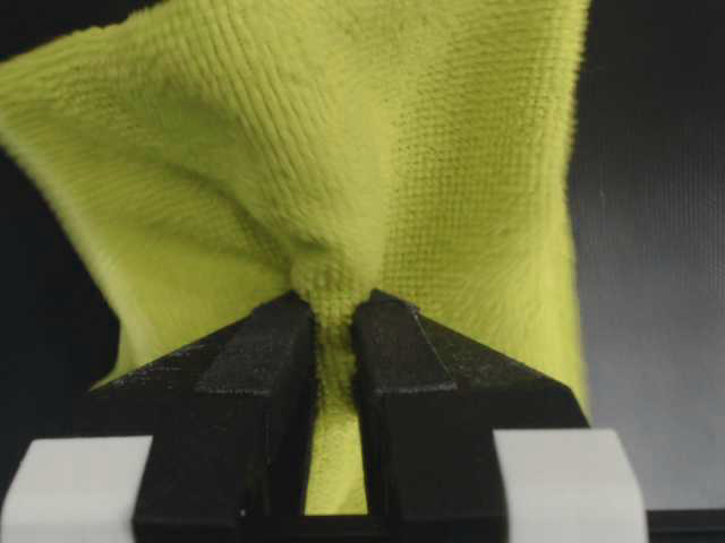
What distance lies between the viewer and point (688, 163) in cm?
14.6

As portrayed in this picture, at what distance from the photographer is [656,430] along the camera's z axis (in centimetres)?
16.5

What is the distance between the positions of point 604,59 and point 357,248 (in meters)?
0.061

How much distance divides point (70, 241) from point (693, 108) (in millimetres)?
133

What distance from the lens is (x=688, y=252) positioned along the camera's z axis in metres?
0.152

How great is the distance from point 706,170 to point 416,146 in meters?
0.060

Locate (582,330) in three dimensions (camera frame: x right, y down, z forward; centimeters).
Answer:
(5.2, 1.4, 16.0)

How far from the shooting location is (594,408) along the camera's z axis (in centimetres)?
16.4

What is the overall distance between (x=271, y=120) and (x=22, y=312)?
77 mm

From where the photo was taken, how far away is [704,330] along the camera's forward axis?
156 mm

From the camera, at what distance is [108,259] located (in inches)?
6.49

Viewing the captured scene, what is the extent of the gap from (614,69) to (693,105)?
0.058 feet

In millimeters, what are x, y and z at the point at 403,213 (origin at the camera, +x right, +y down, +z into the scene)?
(12, -12, 163)

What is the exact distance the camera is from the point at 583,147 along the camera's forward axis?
5.76 inches

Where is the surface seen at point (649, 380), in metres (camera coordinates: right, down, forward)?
(0.067, 0.026, 0.161)

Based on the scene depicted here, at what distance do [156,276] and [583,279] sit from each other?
9.5 centimetres

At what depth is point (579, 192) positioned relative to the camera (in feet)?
0.490

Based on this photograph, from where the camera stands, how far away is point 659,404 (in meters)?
0.163
